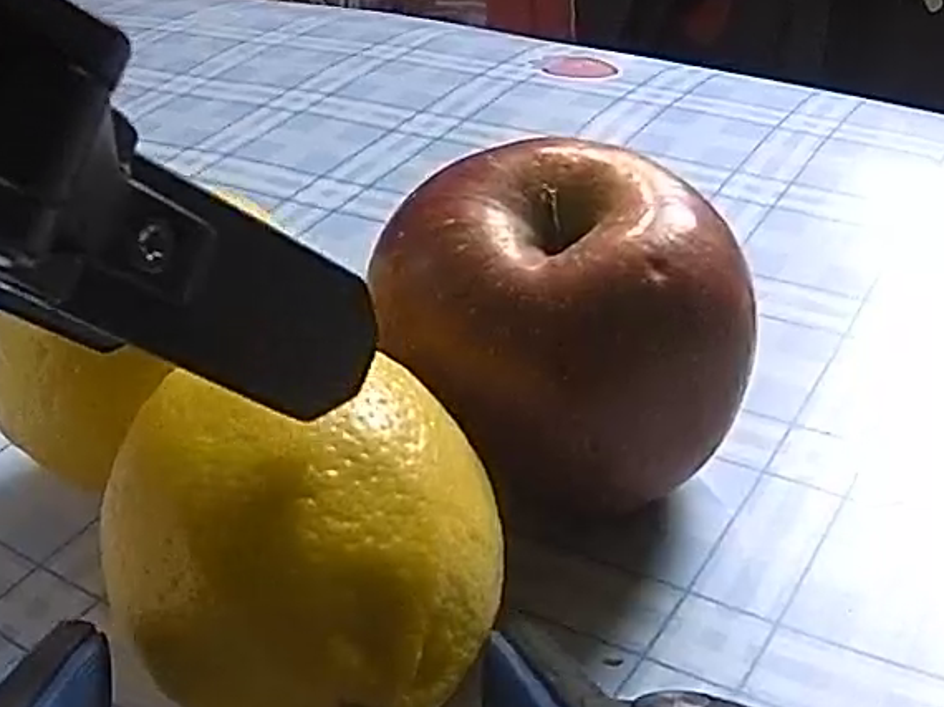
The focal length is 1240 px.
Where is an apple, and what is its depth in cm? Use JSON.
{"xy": [567, 292], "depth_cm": 18.0}
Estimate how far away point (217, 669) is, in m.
0.152
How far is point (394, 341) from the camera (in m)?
0.198
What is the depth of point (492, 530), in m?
0.161
